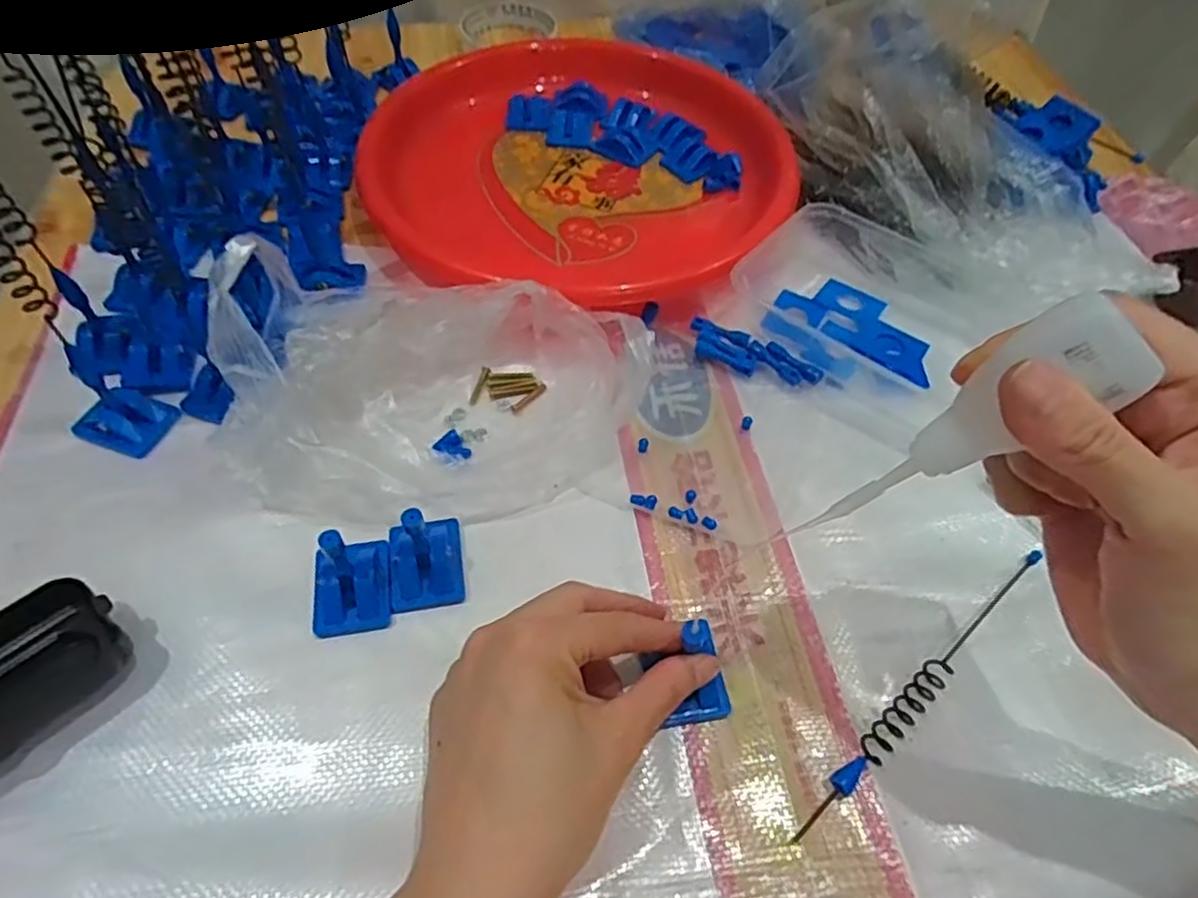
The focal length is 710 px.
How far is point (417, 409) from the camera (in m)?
0.318
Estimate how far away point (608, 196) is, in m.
0.502
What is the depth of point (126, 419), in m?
0.369
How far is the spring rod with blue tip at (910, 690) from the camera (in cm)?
31.3
